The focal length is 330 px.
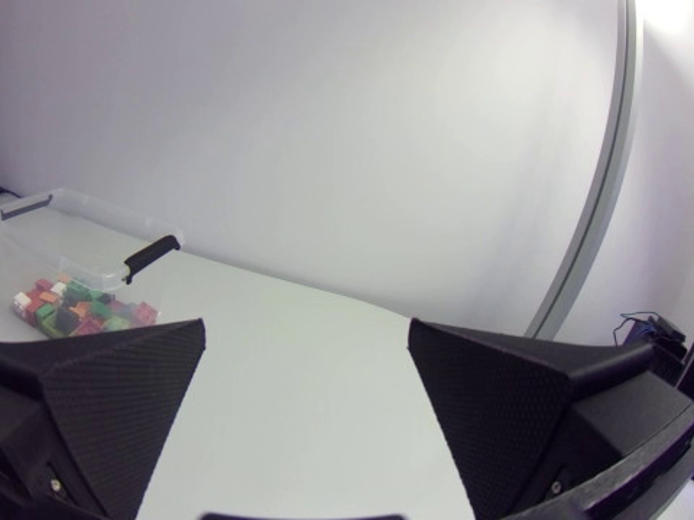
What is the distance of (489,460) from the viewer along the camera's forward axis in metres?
0.07

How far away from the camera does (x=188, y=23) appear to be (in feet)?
1.78

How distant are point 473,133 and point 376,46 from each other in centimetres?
29.9

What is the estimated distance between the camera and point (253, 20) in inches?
22.07

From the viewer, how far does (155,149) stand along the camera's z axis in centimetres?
65.0

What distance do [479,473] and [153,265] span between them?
15.91 inches

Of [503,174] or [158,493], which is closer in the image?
[158,493]

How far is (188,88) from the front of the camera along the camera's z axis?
60.6 cm

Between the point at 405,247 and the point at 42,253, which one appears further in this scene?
the point at 405,247

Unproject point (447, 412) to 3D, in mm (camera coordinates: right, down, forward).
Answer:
(32, 47, 91)

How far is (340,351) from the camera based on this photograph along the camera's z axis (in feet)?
1.95

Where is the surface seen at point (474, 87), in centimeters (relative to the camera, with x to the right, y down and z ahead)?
(31.2, -39.7, 65.6)

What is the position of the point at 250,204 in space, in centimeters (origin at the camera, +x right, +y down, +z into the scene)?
(-21.9, -12.7, 72.4)

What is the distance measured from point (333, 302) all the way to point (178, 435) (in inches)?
19.19

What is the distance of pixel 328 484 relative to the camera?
12.99 inches

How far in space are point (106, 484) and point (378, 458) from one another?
41.7cm

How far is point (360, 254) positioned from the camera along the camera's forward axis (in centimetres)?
79.2

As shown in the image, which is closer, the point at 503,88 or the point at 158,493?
the point at 158,493

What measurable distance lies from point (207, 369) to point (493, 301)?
76.6cm

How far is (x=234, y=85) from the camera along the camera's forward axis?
617 millimetres

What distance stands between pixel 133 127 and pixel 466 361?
0.84 meters
